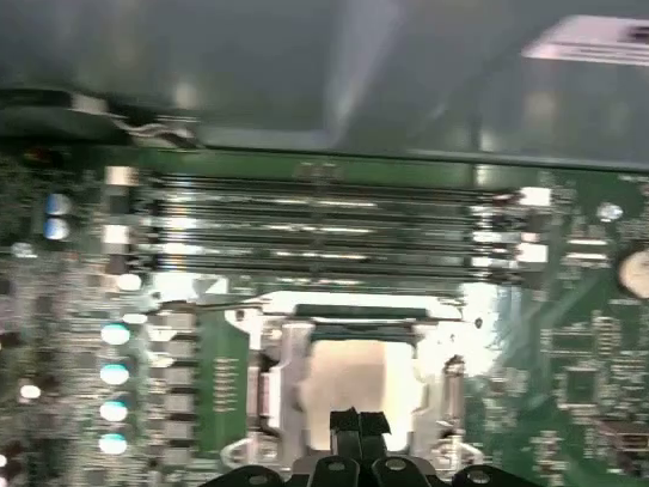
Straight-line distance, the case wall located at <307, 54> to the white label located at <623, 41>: 6 cm.
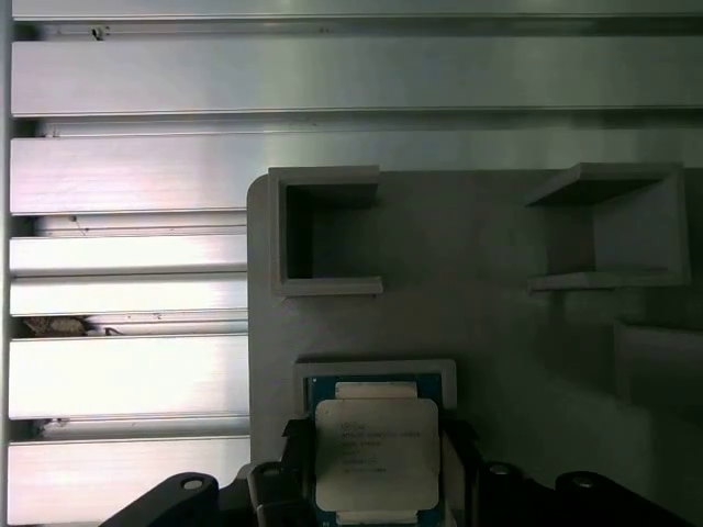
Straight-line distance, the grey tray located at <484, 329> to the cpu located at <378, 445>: 6 cm.
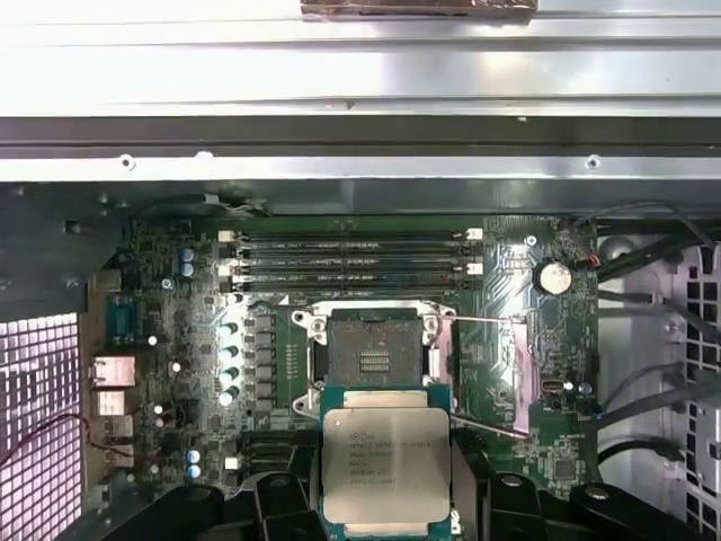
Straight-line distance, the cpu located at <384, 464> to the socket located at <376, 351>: 13 cm.
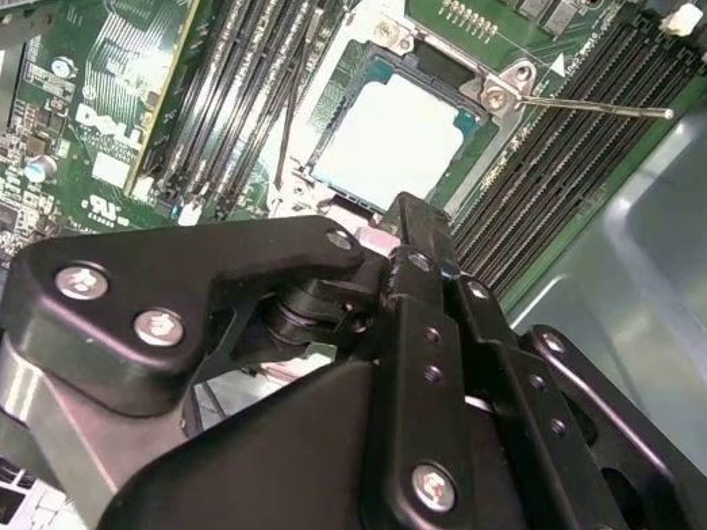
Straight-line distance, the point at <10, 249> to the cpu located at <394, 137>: 18 cm.
